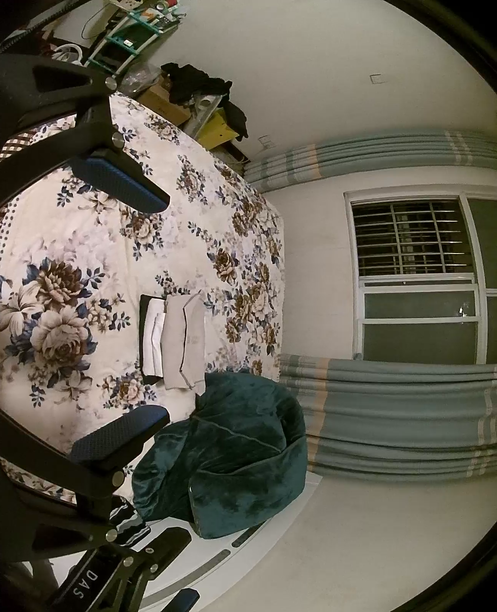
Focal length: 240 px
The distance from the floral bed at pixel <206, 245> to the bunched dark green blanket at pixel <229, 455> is 0.859 m.
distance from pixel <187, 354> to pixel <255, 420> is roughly 0.448 m
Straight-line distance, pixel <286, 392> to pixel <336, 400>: 0.478 m.
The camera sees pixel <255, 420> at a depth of 0.889 m.
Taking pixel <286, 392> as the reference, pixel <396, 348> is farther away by 0.192 m.
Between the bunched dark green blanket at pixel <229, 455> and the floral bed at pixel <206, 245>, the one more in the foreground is the bunched dark green blanket.
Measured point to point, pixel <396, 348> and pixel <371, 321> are 0.259 m apart.
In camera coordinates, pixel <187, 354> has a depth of 0.685 m.
